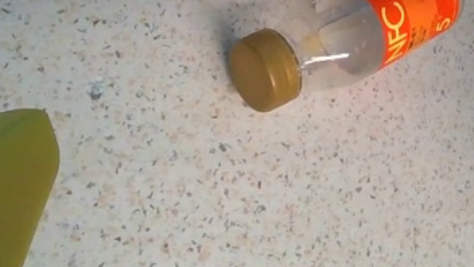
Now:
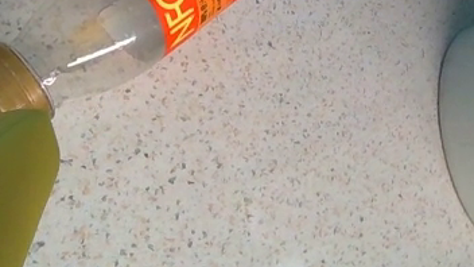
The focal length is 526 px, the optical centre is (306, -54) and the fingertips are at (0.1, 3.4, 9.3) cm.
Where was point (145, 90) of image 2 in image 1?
[344, 104]
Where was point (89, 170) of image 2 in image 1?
[300, 158]
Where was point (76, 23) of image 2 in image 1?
[304, 32]
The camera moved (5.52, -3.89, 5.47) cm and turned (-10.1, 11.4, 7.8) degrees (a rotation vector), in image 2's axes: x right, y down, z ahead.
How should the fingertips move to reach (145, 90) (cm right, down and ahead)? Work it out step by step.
Same point in image 1: (344, 104)
Lens distortion: small
With the camera's turn undone = (344, 104) rotated by (10.1, -11.4, -7.8) degrees = (254, 8)
Shift in x = 254 - 145 = 109 px
Pixels from centre = 254 - 306 = -52 px
Depth = (focal length * move right - pixels from centre * move ahead) / shift = (526 * 5.52 - (-52) * 5.47) / 109 = (2903.52 - (-284.44)) / 109 = 3187.96 / 109 = 29.2 cm
Right of the camera = (x - centre x) * depth / focal length = (145 - 306) * 29.2 / 526 = -8.9 cm
Down from the camera = (y - centre y) * depth / focal length = (90 - (-54)) * 29.2 / 526 = 8.0 cm
From the fingertips = (right, down, depth) - fingertips = (-8.9, 8.0, 29.2) - (0.1, 3.4, 9.3) = (-9.0, 4.6, 19.9) cm
If I closed now, would that point be between the fingertips? no
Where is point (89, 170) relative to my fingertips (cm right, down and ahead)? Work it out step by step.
Same point in image 1: (300, 158)
Lens distortion: small
With the camera's turn undone = (300, 158) rotated by (10.1, -11.4, -7.8) degrees = (219, 65)
Shift in x = 219 - 89 = 130 px
Pixels from centre = 219 - 306 = -87 px
Depth = (focal length * move right - pixels from centre * move ahead) / shift = (526 * 5.52 - (-87) * 5.47) / 130 = (2903.52 - (-475.89)) / 130 = 3379.41 / 130 = 26.0 cm
Right of the camera ~ -10.9 cm
Down from the camera ~ 11.2 cm
From the fingertips = (right, down, depth) - fingertips = (-10.9, 11.2, 26.0) - (0.1, 3.4, 9.3) = (-11.0, 7.8, 16.7) cm
If I closed now, would that point be between the fingertips? no
